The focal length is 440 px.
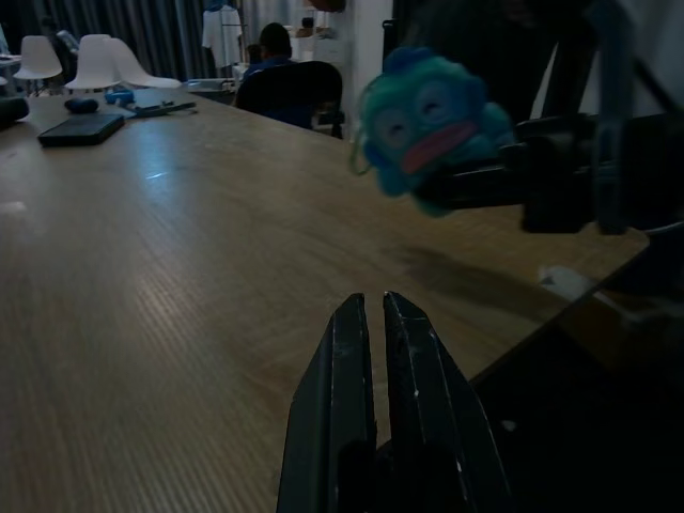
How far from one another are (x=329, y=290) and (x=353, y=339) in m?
0.215

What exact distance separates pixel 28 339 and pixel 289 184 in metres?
0.301

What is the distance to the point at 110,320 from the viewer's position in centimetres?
26.5

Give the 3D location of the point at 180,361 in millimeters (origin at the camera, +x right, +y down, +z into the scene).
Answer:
(-89, 61, 234)

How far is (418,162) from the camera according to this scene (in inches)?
9.88

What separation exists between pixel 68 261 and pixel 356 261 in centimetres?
21.6

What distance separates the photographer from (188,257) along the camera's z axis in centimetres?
33.7

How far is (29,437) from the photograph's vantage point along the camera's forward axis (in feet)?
0.619

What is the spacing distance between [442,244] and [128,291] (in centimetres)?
23.8

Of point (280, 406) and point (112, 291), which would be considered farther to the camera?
point (112, 291)

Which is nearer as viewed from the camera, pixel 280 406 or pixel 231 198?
pixel 280 406

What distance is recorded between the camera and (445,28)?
93.7 centimetres

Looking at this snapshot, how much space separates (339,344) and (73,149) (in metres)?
0.671

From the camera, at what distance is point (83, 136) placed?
0.616 metres

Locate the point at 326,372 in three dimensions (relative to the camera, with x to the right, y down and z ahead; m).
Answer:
(-0.004, 0.022, 0.077)

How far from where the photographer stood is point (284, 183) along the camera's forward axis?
500 millimetres

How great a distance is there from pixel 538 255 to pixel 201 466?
280 millimetres

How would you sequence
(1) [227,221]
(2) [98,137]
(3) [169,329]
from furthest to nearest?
1. (2) [98,137]
2. (1) [227,221]
3. (3) [169,329]

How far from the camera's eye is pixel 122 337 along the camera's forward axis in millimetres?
251

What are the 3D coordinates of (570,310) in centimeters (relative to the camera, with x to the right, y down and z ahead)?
(14.7, 4.2, 28.7)

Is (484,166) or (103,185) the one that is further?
(103,185)

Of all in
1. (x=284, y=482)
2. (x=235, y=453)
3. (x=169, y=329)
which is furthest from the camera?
(x=169, y=329)

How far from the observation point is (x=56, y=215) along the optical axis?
406 millimetres
